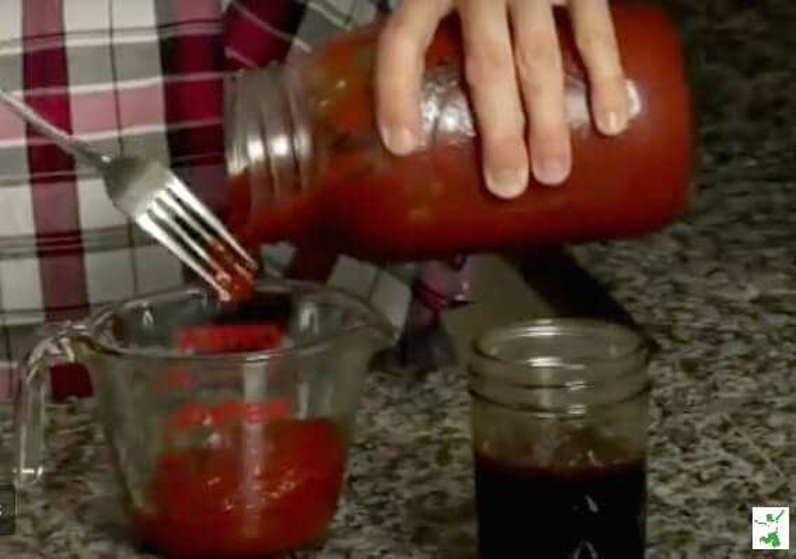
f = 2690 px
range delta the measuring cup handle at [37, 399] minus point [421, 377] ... -17.0 cm
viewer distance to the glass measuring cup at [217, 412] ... 104.9 cm
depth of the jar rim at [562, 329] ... 104.1 cm
